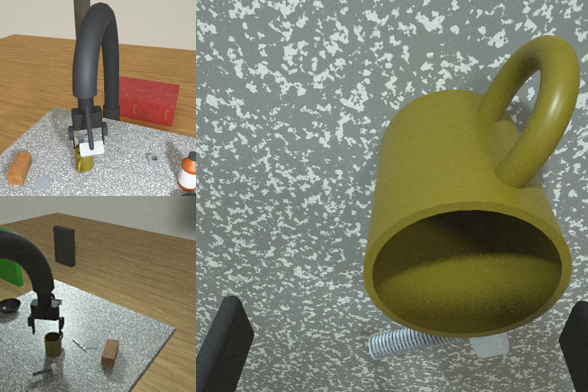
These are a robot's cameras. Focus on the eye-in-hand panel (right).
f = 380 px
The bolt at <420, 341> closer than 10 cm to the lens? Answer yes or no. Answer: no
Hey, which is nearer the camera, the spot at <345, 63> or the mug at <461, 171>? Answer: mug at <461, 171>
Tell me the depth offset from the spot at <519, 127> to the spot at <288, 387>. Measure in centimetres. A rough figure will do. Answer: 17
What is the distance between the camera and the spot at <320, 29> in centimetres? A rough figure will do. Answer: 15
Which of the two, the spot at <476, 56> or the spot at <364, 377>, is further from the camera? Answer: spot at <364, 377>
Is it more than 30 cm from the camera to the spot at <354, 41>? Answer yes or no. Answer: no
Estimate, in the real 3D scene, the distance from the spot at <519, 127> to the mug at <461, 171>. Measure in centimetres. A rough figure will do. Answer: 7
The spot at <476, 56> is how far from the bolt at <420, 341> in centimetres? A rough figure will do. Answer: 17
